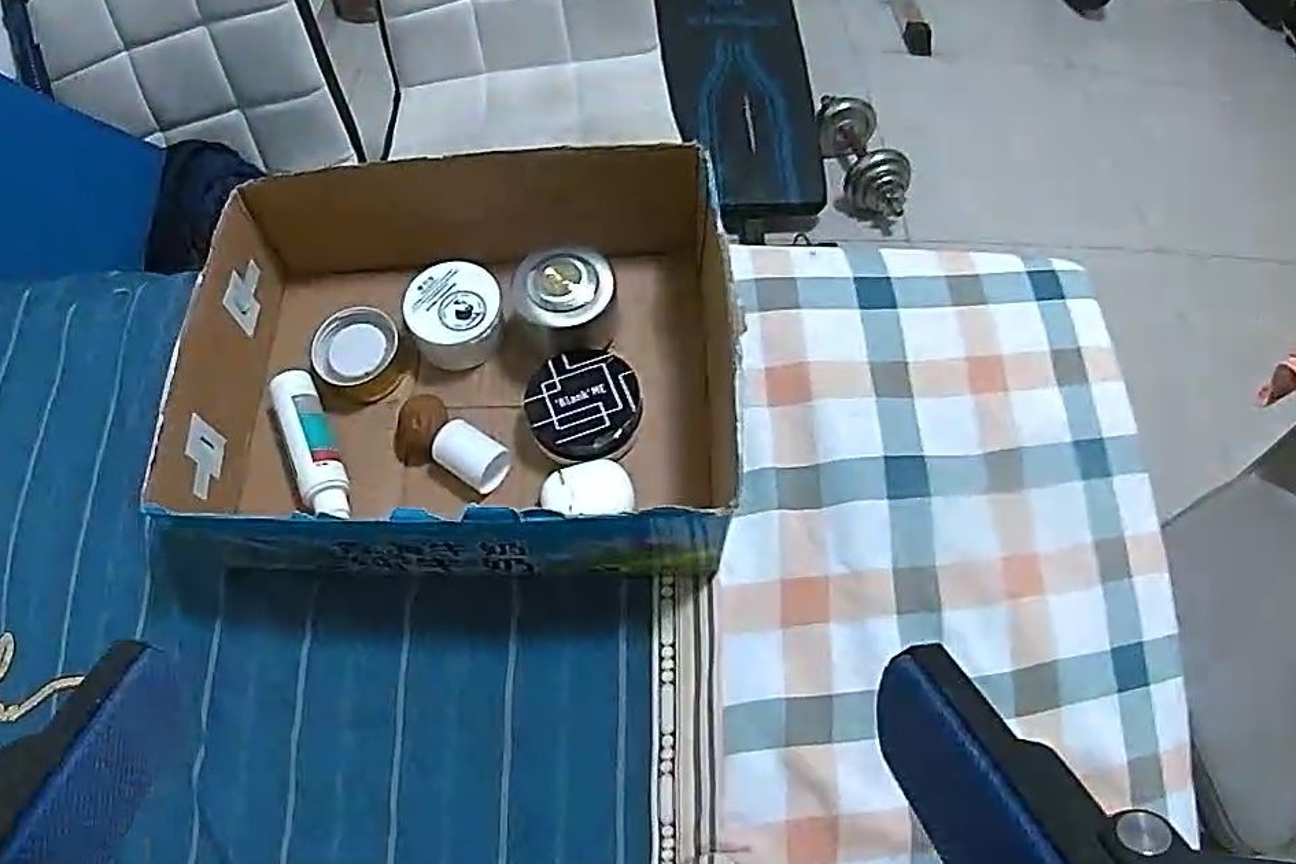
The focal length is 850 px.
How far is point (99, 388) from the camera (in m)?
0.62
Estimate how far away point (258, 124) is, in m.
1.08
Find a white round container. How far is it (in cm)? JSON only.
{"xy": [450, 309], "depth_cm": 56.1}
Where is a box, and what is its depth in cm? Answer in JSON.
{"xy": [306, 246], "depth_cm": 61.1}
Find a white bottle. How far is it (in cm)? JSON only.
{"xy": [321, 482], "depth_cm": 51.9}
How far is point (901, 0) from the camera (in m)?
1.72
